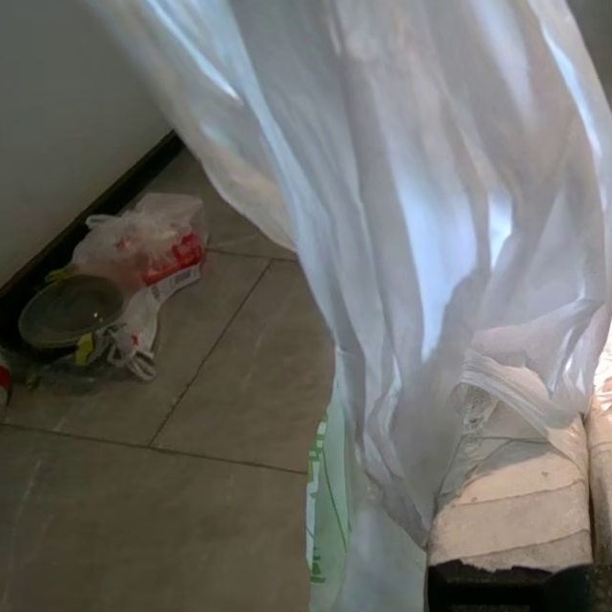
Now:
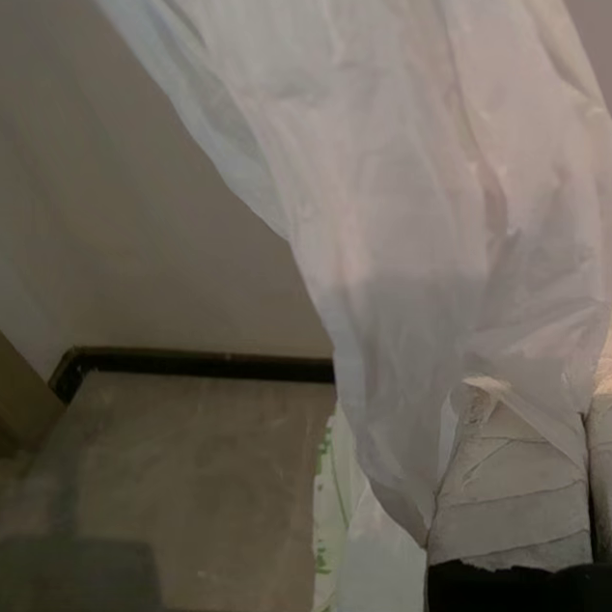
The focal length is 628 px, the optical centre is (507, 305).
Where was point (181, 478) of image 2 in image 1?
[106, 473]
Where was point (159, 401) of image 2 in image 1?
[57, 417]
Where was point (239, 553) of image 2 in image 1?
[188, 514]
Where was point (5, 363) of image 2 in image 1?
out of view
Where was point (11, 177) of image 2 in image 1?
out of view
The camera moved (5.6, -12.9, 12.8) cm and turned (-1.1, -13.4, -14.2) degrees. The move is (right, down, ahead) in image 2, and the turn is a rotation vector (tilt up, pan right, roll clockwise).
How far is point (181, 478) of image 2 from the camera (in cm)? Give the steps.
Same point in image 1: (106, 473)
Lens distortion: small
With the camera's turn undone = (106, 473) rotated by (1.1, 13.4, 14.2) degrees = (266, 368)
Disparity in y = 368 - 478 = -110 px
Pixels from centre = 368 - 305 = 63 px
Depth = (focal length × move down - pixels from centre × move ahead) / disparity = (628 × (-12.9) - 63 × 12.8) / (-110) = (-8101.2 - 806.4) / (-110) = -8907.6 / (-110) = 81.0 cm
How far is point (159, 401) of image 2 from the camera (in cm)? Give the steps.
Same point in image 1: (57, 417)
Lens distortion: small
With the camera's turn undone = (57, 417) rotated by (1.1, 13.4, 14.2) degrees = (240, 309)
Disparity in y = 309 - 401 = -92 px
Pixels from centre = 309 - 305 = 4 px
Depth = (focal length × move down - pixels from centre × move ahead) / disparity = (628 × (-12.9) - 4 × 12.8) / (-92) = (-8101.2 - 51.2) / (-92) = -8152.4 / (-92) = 88.6 cm
